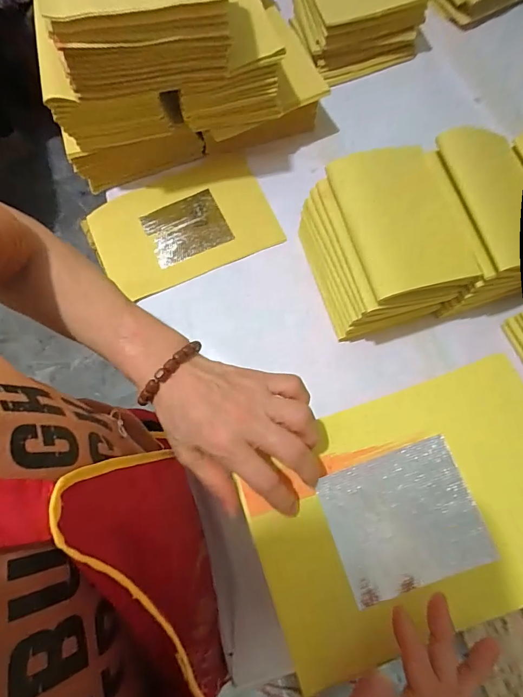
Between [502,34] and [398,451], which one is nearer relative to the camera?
[398,451]

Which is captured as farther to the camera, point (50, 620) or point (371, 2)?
point (371, 2)

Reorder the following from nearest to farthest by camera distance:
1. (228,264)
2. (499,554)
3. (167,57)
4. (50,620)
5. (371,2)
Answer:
(50,620) → (499,554) → (167,57) → (228,264) → (371,2)

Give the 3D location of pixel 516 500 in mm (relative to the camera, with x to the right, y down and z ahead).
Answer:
(185, 111, 285)

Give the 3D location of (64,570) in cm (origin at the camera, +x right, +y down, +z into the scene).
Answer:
(-8.4, 9.5, 16.9)

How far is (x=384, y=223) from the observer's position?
15.63 inches

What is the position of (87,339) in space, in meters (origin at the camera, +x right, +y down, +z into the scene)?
(-0.128, -0.007, 0.290)

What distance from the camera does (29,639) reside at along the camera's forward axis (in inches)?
5.78

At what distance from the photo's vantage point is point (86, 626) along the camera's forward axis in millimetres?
169

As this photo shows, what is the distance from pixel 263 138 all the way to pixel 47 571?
1.861ft

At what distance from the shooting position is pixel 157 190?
1.794ft

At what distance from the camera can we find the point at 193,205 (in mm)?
534

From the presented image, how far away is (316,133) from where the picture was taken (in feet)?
1.884

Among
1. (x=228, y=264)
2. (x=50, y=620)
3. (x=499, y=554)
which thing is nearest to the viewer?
(x=50, y=620)

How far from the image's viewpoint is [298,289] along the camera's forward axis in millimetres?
496

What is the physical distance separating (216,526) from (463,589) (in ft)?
0.794

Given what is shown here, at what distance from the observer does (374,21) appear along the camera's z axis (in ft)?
1.834

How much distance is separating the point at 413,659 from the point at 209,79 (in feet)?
1.736

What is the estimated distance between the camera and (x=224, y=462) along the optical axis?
0.251m

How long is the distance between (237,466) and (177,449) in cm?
4.8

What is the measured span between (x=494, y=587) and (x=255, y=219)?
45.6 cm

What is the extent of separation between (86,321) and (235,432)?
0.137 metres

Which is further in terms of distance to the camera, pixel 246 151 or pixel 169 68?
pixel 246 151
